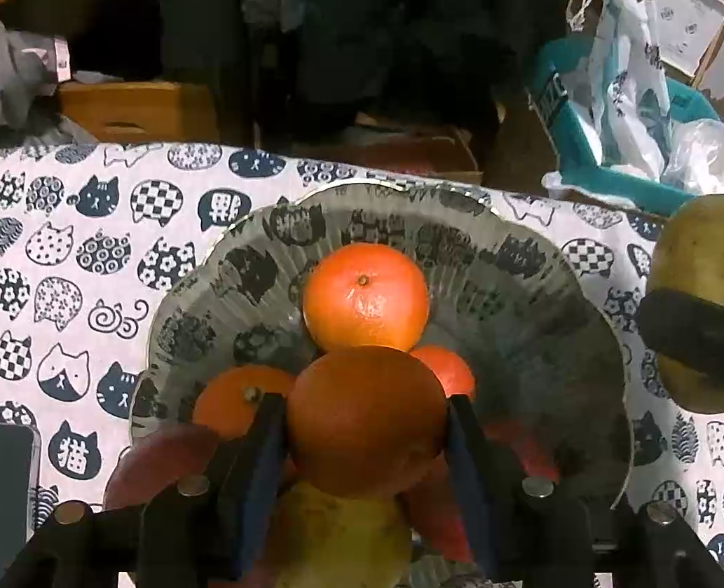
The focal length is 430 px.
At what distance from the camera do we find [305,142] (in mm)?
705

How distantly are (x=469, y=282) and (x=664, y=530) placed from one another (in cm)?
22.0

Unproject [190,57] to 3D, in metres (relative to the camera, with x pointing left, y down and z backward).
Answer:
(0.202, -0.277, -0.421)

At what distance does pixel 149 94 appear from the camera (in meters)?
0.580

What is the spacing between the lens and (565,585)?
0.155 ft

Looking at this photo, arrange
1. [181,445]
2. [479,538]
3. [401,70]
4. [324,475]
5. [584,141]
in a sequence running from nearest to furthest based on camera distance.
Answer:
1. [479,538]
2. [324,475]
3. [181,445]
4. [584,141]
5. [401,70]

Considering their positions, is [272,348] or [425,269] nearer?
[272,348]

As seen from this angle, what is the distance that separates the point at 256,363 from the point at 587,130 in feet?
1.514

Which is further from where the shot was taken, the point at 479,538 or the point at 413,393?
the point at 413,393

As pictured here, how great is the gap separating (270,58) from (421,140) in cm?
31.4

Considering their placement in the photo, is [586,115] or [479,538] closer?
[479,538]

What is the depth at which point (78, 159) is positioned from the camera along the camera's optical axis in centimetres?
27.6

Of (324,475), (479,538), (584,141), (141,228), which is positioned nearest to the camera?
(479,538)

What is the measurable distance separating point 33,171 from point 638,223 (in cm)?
49.5

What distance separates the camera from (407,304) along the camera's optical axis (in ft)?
0.688

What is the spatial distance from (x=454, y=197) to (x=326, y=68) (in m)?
0.231

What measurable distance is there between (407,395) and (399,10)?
0.412 metres

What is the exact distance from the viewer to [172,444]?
12.8 centimetres

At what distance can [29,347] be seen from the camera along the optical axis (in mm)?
222

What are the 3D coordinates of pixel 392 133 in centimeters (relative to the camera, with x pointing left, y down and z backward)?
(-5.2, -27.5, -70.1)

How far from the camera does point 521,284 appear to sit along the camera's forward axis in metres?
0.252

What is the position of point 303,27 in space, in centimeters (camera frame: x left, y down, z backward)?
(5.9, -26.8, -37.0)

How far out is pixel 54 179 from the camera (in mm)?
268
